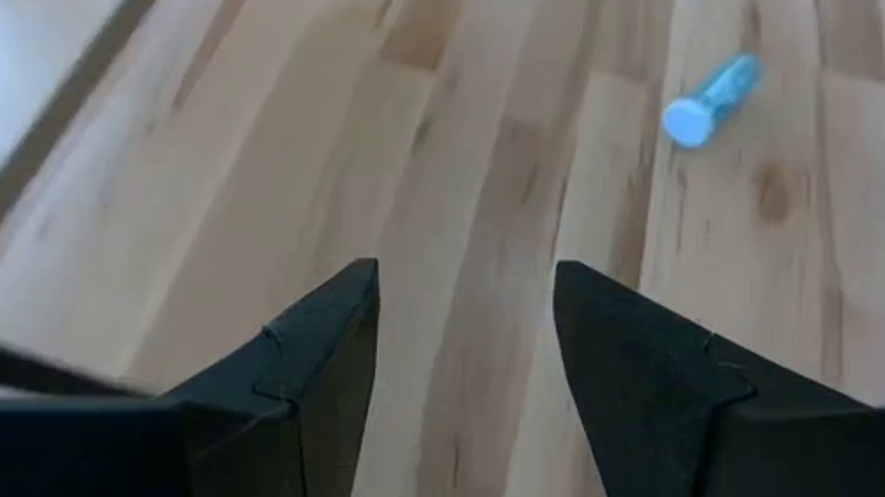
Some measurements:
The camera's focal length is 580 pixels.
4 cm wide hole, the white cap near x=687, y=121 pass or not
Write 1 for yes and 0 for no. 1
